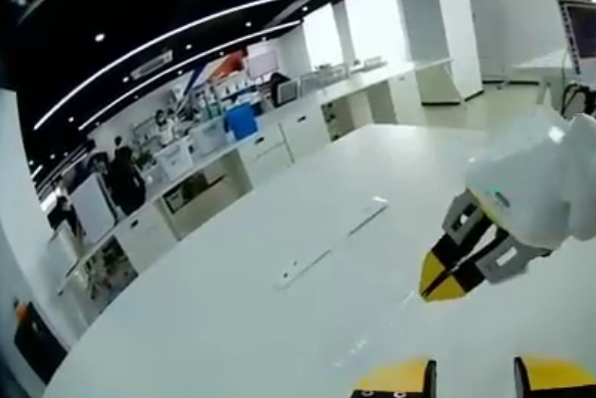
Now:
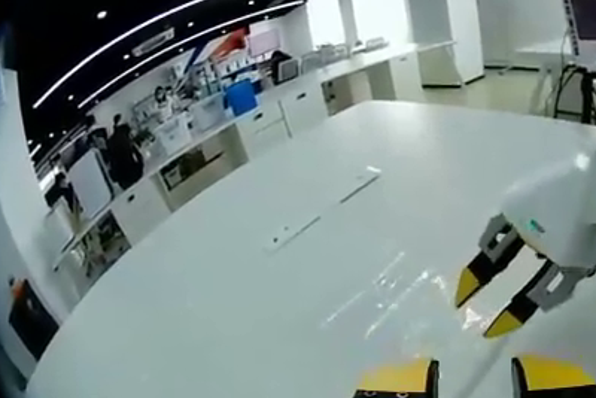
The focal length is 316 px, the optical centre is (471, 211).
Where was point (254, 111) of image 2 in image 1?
[255, 135]
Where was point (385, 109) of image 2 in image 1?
[386, 133]
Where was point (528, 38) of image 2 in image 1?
[525, 52]
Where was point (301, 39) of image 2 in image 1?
[299, 60]
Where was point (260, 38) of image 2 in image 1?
[258, 59]
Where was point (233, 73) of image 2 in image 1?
[232, 95]
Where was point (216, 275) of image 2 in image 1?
[227, 310]
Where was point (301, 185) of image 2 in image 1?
[308, 216]
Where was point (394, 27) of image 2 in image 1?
[391, 46]
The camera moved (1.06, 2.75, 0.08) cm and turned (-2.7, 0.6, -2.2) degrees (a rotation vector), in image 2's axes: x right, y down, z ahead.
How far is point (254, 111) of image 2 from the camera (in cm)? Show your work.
Same point in image 1: (255, 135)
Lens distortion: too large to triangulate
Estimated depth ≈ 186.7 cm
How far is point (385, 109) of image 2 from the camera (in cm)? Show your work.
Same point in image 1: (386, 133)
Lens distortion: too large to triangulate
Estimated depth ≈ 108.8 cm
